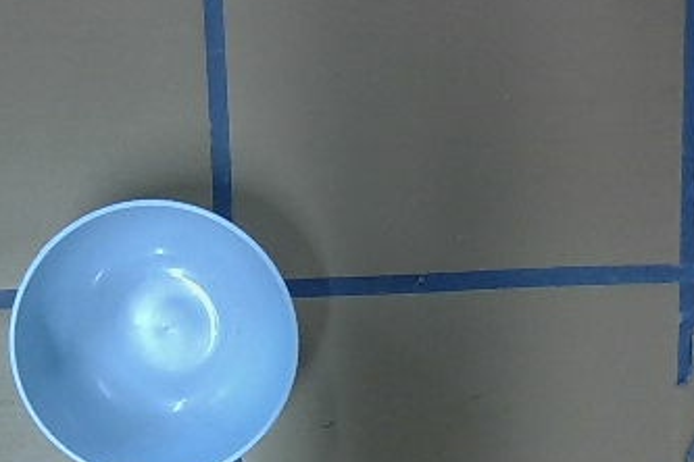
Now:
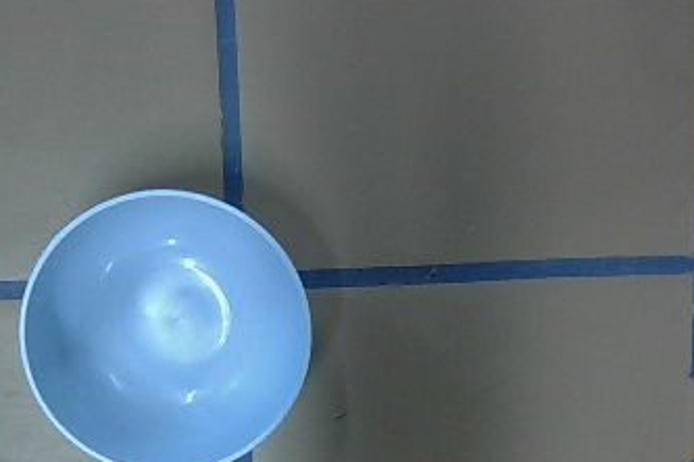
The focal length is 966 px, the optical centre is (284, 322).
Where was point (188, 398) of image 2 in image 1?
[177, 407]
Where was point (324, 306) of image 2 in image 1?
[311, 315]
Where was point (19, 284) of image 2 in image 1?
[10, 293]
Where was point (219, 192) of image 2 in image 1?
[208, 202]
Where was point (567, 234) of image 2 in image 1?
[554, 243]
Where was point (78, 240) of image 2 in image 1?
[67, 250]
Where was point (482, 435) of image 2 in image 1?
[470, 444]
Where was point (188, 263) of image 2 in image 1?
[177, 272]
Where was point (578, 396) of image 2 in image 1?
[565, 404]
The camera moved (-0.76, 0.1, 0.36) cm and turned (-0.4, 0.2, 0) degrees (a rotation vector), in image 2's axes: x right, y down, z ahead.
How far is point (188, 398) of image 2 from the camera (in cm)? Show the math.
Same point in image 1: (177, 407)
Lens distortion: small
Without the rotation = (177, 407) rotated by (0.4, -0.2, 0) degrees = (174, 400)
Disparity in x = 174 - 188 = -14 px
Pixels from centre = 174 - 284 = -110 px
Depth = (focal length * move right - pixels from centre * move ahead) / disparity = (966 * (-0.76) - (-110) * 0.36) / (-14) = (-734.16 - (-39.6)) / (-14) = -694.56 / (-14) = 49.6 cm
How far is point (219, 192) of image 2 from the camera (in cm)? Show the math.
Same point in image 1: (208, 202)
Lens distortion: small
Without the rotation = (208, 202) rotated by (0.4, -0.2, 0) degrees = (205, 195)
Disparity in x = 205 - 219 = -14 px
Pixels from centre = 205 - 284 = -79 px
Depth = (focal length * move right - pixels from centre * move ahead) / disparity = (966 * (-0.76) - (-79) * 0.36) / (-14) = (-734.16 - (-28.44)) / (-14) = -705.72 / (-14) = 50.4 cm
